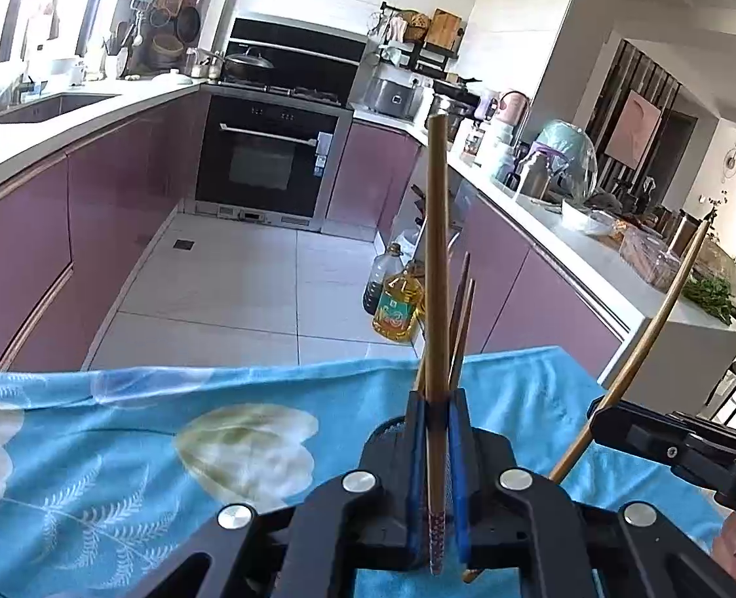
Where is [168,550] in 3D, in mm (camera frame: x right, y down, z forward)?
(-155, 180, 227)

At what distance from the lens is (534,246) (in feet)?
3.29

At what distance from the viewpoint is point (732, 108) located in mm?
2619

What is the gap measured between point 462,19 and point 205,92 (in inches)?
71.48

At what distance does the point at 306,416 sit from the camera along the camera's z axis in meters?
0.38

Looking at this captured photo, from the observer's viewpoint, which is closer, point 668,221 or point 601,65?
point 668,221

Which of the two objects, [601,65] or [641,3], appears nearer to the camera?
[641,3]

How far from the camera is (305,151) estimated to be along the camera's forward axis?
2.21 m

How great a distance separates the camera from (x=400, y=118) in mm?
2314

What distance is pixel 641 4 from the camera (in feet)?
6.31

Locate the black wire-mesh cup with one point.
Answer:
[387,431]

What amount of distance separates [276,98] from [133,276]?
3.981 ft

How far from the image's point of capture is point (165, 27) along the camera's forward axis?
1884 mm

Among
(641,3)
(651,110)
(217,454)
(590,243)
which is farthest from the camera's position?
(651,110)

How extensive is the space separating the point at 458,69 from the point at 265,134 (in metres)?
1.40

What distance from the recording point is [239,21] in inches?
81.01

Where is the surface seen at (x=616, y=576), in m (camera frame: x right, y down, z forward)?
(0.046, 0.055, 0.054)

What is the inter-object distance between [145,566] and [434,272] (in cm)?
28.6
